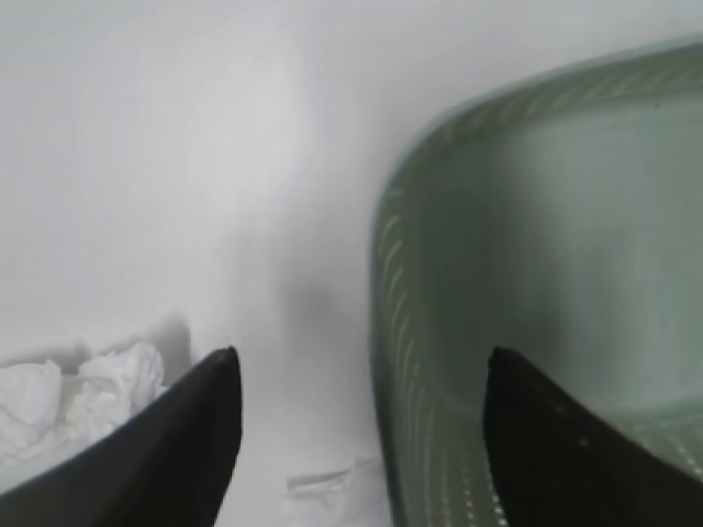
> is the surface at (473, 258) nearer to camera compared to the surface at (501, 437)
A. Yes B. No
B
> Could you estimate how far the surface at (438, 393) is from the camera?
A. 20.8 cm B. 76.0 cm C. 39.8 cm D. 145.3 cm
A
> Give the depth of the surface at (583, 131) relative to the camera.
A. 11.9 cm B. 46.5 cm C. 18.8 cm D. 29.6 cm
C
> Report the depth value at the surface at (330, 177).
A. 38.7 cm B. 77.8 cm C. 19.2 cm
C
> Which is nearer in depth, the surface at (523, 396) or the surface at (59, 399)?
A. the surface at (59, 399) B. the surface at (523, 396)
B
